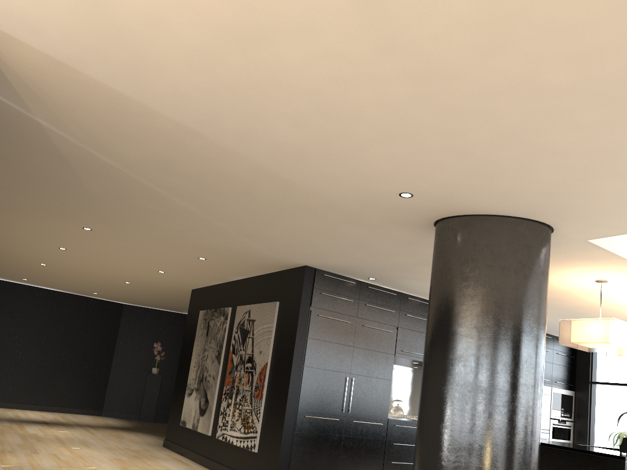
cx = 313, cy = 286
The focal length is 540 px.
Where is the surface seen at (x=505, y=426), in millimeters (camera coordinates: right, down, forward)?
(1346, 983, 3791)

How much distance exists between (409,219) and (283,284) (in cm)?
281

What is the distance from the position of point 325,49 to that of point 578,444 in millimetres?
5254

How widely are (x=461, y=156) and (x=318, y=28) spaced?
1327 millimetres

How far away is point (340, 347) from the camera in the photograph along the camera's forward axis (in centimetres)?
673

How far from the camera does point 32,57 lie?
2.78 metres

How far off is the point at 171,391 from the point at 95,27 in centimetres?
1185

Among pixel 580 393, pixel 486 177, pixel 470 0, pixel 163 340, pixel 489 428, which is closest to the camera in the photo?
pixel 470 0

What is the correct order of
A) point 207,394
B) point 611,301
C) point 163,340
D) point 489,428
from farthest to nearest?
1. point 163,340
2. point 207,394
3. point 611,301
4. point 489,428

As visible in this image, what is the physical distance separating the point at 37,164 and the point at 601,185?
414 cm

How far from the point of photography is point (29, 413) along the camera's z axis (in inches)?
449

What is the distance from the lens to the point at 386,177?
3676mm

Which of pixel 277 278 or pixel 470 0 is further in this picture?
pixel 277 278

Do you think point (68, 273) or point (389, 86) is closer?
point (389, 86)

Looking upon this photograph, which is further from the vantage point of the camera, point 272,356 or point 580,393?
point 580,393

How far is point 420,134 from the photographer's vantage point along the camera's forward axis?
3.02 m

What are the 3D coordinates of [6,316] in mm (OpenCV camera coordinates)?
(-6773, 660, 11922)

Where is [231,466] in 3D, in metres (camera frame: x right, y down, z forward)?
(-1.06, 2.33, 7.03)

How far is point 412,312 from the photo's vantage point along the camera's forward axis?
7.47 m

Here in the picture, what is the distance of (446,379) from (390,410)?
4.21 metres

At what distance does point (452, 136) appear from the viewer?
300cm

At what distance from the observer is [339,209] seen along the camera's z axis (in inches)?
175

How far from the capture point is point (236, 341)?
25.0 feet
